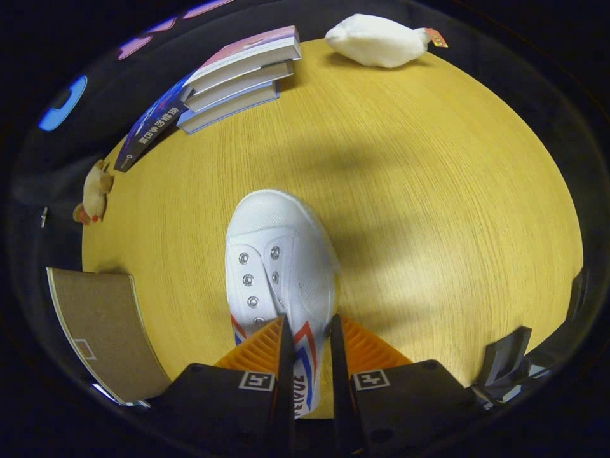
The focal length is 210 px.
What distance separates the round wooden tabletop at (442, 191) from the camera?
Maybe 161 millimeters.

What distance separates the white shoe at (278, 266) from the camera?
Maybe 139 millimeters.

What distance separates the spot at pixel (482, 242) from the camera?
Maybe 140 millimeters.

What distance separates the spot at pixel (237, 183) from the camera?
Maybe 219 millimeters.

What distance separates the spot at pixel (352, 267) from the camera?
Maybe 171 millimeters.

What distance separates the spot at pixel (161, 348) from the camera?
Maybe 220 millimeters.

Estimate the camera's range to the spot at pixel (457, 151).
Maybe 161 millimeters.

